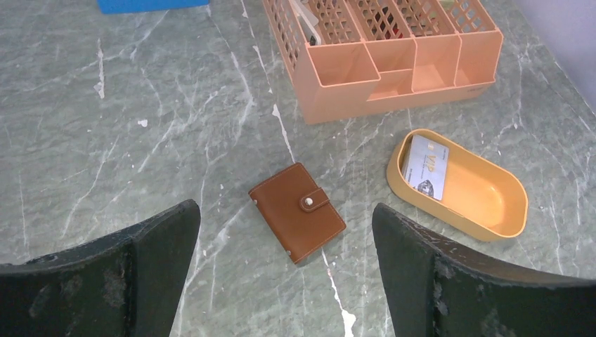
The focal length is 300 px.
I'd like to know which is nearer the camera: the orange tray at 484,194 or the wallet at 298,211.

wallet

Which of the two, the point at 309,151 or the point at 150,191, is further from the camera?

point at 309,151

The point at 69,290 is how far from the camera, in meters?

0.064

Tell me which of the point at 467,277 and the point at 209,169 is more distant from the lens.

point at 209,169

